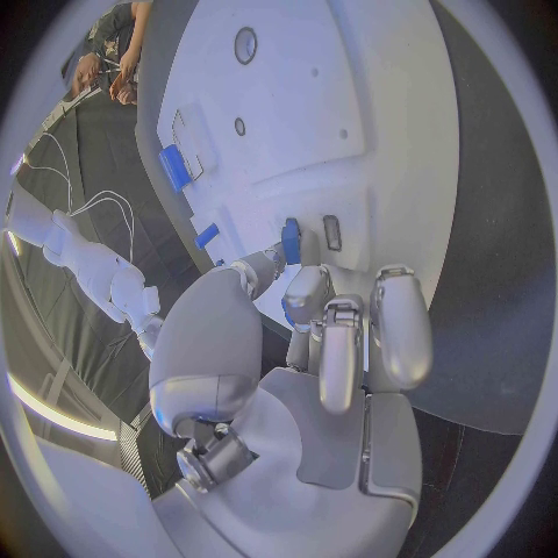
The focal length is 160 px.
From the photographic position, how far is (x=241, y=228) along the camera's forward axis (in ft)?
0.66

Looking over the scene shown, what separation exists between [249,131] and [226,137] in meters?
0.04

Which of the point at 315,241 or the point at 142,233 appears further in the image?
the point at 142,233

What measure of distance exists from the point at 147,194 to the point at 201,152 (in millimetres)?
987

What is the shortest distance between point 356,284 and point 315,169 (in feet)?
0.27

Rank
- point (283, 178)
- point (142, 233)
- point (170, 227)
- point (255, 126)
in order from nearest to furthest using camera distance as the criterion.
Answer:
point (255, 126)
point (283, 178)
point (142, 233)
point (170, 227)

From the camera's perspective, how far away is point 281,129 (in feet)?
0.28

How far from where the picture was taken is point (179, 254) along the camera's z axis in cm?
101.7

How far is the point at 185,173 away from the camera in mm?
202

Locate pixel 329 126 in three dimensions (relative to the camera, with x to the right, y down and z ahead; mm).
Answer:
(26, -66, 67)

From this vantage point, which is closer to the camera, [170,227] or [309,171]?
[309,171]

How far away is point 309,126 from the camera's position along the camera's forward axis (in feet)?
0.24

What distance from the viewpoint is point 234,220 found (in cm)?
20.0

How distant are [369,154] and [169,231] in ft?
3.90

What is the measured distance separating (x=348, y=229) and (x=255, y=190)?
9.3cm

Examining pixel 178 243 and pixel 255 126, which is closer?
pixel 255 126

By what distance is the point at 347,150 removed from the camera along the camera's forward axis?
0.07 m

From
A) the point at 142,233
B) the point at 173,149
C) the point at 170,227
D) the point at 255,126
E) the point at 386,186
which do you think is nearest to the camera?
the point at 386,186

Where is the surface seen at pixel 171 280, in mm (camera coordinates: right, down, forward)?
(-807, 2, 1002)

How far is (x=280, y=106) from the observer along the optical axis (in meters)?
0.07

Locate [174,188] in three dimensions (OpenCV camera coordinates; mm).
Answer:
(-169, -116, 203)

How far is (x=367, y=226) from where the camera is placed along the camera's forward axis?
8.8cm
